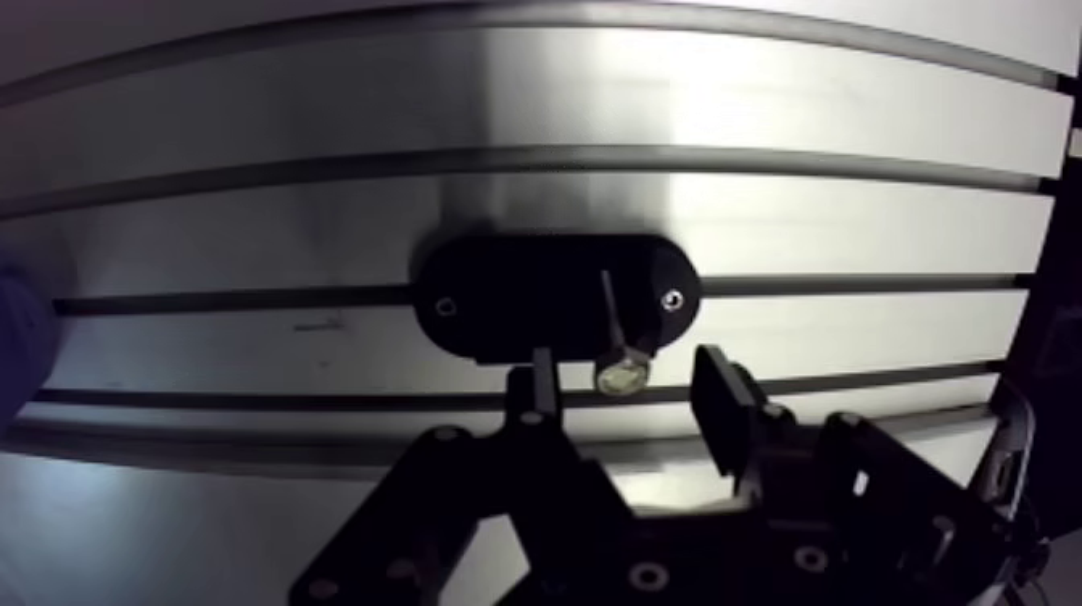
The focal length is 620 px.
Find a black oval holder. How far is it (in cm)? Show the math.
Location: (498, 298)
Opposite edges: (412, 300), (701, 300)
Size in pixels = 701 - 412 = 289 px
Real size: about 10.3 cm
Distance from the camera = focal length * real size / size in pixels = 620 * 10.3 / 289 = 22.1 cm
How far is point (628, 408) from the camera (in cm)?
25.7
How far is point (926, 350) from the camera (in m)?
0.247
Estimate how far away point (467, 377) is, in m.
0.246
